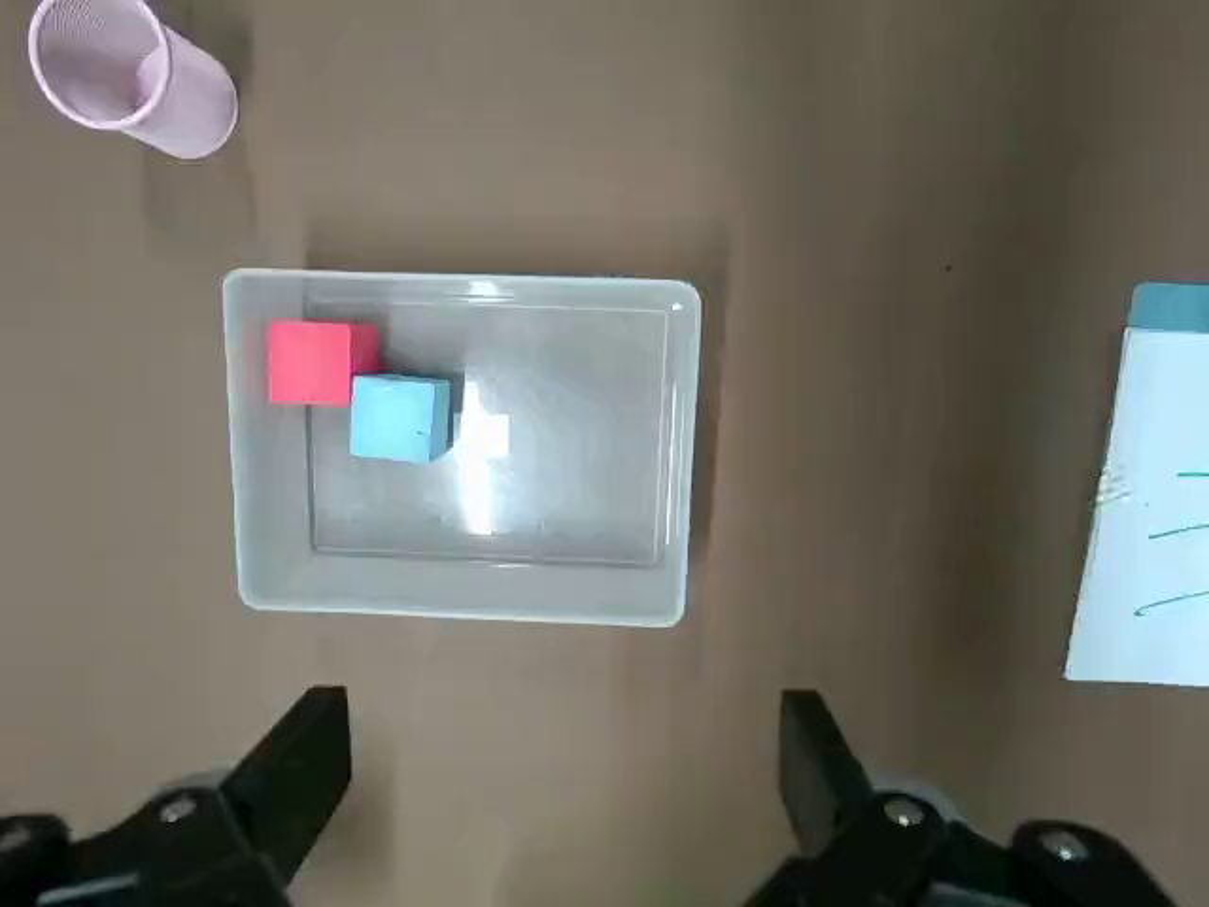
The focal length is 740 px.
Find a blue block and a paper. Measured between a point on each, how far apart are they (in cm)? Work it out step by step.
Blue block: at (401, 414), depth ≈ 54.3 cm
Paper: at (1140, 632), depth ≈ 62.2 cm
Offset across the image ≈ 63.5 cm
Depth offset = 62.2 − 54.3 = 7.9 cm
Distance = √(offset across the image² + depth offset²) = √(63.5² + 7.9²) = 64.0 cm
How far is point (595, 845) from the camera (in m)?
0.668
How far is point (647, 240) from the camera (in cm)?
57.7
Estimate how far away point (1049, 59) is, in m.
0.547
